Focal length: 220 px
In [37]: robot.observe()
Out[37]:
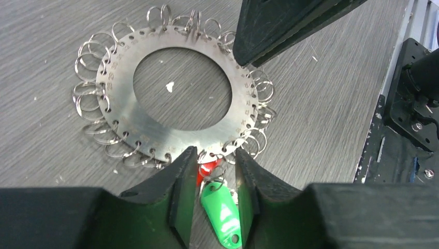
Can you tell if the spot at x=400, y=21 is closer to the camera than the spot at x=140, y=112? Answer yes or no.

no

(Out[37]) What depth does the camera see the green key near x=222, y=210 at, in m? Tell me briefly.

The camera is 0.16 m from the green key near x=222, y=210.

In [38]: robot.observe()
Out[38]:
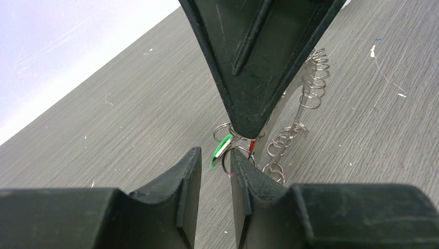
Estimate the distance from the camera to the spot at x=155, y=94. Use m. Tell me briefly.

The camera is 0.42 m from the spot at x=155, y=94.

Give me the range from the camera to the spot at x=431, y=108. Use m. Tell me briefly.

The spot at x=431, y=108 sits about 0.24 m away.

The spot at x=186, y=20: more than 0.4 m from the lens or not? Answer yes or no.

yes

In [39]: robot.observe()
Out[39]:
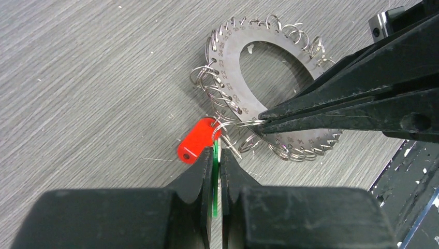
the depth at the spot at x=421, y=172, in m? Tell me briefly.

Around 0.24 m.

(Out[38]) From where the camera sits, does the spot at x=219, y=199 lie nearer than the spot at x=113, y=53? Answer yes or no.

yes

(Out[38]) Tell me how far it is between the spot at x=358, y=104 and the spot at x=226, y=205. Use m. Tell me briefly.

That's roughly 0.20 m.

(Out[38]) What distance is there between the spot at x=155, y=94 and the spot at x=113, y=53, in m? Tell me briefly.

roughly 0.29 m

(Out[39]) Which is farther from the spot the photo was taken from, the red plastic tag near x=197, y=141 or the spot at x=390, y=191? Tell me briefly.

I'd go with the spot at x=390, y=191.

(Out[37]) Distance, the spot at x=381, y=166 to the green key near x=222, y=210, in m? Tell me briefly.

I get 0.19 m.

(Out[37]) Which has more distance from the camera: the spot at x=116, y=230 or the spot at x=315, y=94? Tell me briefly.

The spot at x=315, y=94 is more distant.

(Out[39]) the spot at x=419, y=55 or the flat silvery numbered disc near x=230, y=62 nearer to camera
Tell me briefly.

Going with the spot at x=419, y=55.

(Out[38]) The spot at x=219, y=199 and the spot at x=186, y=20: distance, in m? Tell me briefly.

It's about 0.51 m.

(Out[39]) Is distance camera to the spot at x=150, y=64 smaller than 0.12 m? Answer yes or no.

no

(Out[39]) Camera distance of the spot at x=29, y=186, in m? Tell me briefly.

It's about 0.18 m away.

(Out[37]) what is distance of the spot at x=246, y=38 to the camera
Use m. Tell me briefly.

The depth is 0.13 m.

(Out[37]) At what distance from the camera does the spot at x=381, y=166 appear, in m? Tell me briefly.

Approximately 0.24 m.

